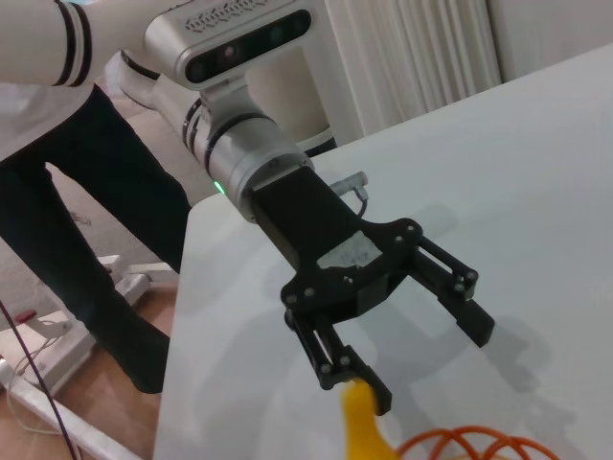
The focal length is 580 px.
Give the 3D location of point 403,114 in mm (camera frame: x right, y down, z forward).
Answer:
(312, -400, 1994)

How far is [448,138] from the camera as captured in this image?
62.5cm

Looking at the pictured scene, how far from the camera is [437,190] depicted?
550 mm

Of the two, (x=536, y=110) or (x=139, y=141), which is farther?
(x=139, y=141)

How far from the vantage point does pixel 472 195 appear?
0.519 metres

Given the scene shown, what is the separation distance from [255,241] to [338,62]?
60.82 inches

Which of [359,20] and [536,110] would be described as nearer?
[536,110]

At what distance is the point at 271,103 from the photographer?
7.277 ft

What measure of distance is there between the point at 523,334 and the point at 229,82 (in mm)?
247

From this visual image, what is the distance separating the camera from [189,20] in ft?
1.157

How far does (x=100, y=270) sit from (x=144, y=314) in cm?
76.3

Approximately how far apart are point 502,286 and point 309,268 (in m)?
0.173

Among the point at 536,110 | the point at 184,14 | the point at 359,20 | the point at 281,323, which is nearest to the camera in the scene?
the point at 184,14

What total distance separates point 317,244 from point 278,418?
0.452 ft

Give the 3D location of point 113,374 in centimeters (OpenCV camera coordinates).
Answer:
(-61.7, 44.4, 181.3)

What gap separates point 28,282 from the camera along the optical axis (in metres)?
2.249

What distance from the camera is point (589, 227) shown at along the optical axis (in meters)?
0.432

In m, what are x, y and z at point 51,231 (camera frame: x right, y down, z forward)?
(-0.542, 0.001, 1.214)

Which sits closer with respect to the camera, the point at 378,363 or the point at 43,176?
the point at 378,363

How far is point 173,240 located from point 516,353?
1067 millimetres

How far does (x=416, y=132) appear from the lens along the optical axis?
0.665m

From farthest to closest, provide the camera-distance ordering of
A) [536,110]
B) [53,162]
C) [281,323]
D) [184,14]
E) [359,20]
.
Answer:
1. [359,20]
2. [53,162]
3. [536,110]
4. [281,323]
5. [184,14]

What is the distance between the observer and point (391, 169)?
2.022 feet
